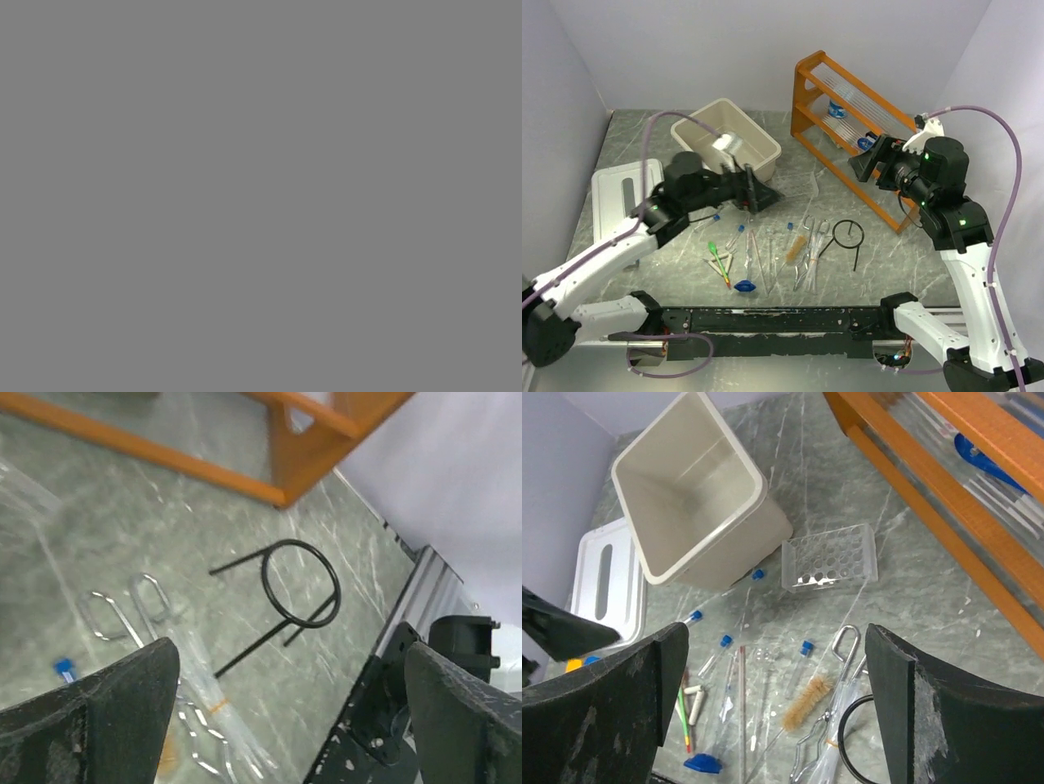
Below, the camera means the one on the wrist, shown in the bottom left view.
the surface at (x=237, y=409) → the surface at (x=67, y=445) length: 236 mm
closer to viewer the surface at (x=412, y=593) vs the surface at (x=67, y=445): the surface at (x=67, y=445)
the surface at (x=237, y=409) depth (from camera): 614 mm
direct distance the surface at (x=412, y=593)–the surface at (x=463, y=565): 139 mm
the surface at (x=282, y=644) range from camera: 506 mm
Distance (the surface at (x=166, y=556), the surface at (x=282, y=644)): 153 mm
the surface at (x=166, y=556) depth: 476 mm
